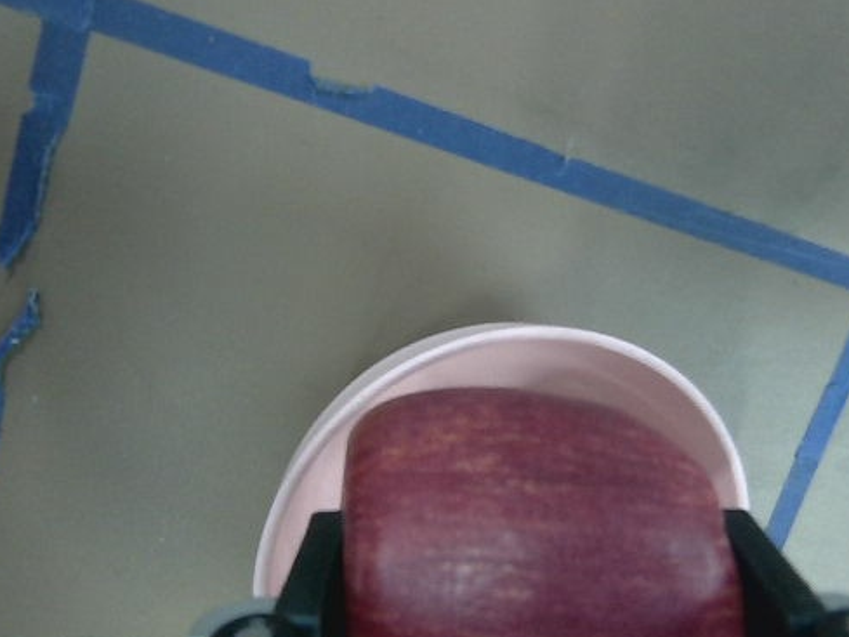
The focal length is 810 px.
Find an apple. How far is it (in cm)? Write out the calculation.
Pixel: (544, 596)
Opposite edges: (346, 580), (737, 580)
Apparent size = 737 - 346 = 391 px
Physical size ≈ 6.2 cm
Depth = focal length * physical size / apparent size = 810 * 6.2 / 391 = 12.8 cm
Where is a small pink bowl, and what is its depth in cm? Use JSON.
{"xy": [582, 365], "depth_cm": 22.6}
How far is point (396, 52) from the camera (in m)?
0.205
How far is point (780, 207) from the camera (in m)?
0.244
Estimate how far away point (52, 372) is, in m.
0.204
